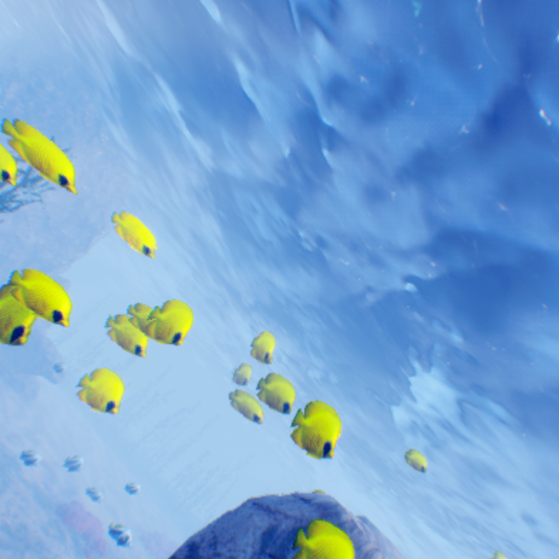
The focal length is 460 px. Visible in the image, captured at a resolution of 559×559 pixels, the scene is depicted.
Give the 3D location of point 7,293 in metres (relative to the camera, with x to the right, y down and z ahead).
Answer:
(-2.45, 0.15, 4.24)

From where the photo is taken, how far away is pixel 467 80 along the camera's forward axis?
26.2ft

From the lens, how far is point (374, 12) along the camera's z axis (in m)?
8.63

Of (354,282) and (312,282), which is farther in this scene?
(312,282)

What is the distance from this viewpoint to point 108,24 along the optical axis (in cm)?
1803

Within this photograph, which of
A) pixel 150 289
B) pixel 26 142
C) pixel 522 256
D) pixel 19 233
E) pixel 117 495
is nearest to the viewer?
pixel 26 142

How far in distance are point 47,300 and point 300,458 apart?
5139 cm

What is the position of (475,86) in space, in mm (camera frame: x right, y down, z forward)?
(3387, -3286, 7912)

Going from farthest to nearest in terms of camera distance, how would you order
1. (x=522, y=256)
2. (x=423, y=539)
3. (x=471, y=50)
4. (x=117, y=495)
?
(x=423, y=539), (x=117, y=495), (x=522, y=256), (x=471, y=50)

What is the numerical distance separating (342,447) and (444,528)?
28.8 ft

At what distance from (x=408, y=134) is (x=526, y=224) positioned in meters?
3.02

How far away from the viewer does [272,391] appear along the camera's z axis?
6469 mm

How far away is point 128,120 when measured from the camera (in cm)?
2312

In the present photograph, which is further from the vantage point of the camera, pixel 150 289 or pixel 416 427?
pixel 150 289

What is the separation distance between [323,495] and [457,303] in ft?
25.6

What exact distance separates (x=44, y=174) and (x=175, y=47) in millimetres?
12647

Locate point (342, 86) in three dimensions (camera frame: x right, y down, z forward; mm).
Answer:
(1428, -4267, 10407)

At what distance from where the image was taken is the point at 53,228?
26872 mm

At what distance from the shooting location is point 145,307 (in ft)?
18.9

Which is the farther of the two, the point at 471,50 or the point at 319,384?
the point at 319,384

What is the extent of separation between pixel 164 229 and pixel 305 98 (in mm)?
21784

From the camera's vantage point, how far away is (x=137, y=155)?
84.5ft

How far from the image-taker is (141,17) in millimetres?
15707
